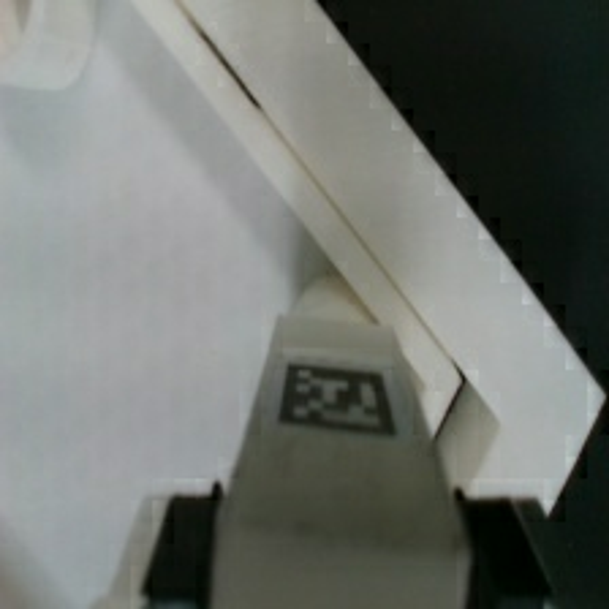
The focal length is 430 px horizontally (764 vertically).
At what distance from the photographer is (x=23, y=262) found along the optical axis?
15.4cm

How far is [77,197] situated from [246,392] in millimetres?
70

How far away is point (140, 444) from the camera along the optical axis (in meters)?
0.16

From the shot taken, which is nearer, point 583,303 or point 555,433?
point 555,433

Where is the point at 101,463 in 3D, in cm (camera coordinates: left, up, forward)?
(7.7, -3.4, 16.0)

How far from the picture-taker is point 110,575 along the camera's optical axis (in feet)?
0.54

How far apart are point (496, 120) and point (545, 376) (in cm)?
4.8

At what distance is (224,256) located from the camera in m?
0.15

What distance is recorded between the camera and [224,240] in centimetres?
14.7

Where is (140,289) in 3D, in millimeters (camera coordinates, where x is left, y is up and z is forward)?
(59, 2, 152)

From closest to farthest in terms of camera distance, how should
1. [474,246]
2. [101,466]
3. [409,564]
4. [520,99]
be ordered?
[409,564]
[474,246]
[520,99]
[101,466]

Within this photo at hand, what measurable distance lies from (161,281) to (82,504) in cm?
5.9

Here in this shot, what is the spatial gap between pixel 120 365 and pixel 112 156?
0.137 ft

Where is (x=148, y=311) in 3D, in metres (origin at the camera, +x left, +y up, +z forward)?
(0.057, -0.002, 0.152)

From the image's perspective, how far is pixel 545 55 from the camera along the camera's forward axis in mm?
134

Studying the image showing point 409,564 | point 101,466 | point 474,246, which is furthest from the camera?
point 101,466

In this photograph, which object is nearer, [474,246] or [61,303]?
[474,246]

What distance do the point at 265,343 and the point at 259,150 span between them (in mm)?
46

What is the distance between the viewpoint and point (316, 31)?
0.368 ft

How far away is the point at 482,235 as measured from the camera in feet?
0.38

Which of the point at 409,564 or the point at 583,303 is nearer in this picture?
the point at 409,564

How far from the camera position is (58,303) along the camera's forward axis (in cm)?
15.5
